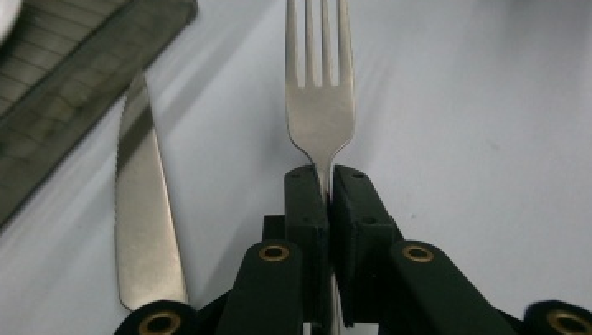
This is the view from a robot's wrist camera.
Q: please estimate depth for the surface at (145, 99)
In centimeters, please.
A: I'd estimate 14.8 cm.
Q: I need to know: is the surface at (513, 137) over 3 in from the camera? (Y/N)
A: Y
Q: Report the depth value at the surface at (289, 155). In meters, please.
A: Close to 0.143 m.
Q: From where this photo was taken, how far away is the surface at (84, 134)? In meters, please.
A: The depth is 0.143 m.
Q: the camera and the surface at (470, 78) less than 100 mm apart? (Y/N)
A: N
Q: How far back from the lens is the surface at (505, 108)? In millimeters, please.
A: 157 mm, roughly.
